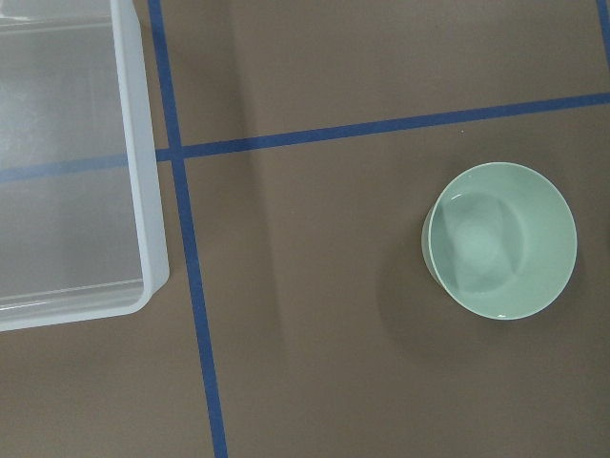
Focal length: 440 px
For the bowl at x=498, y=234, the width is 4.6 inches.
The camera is separated from the bowl at x=498, y=234 by 14.9 inches.
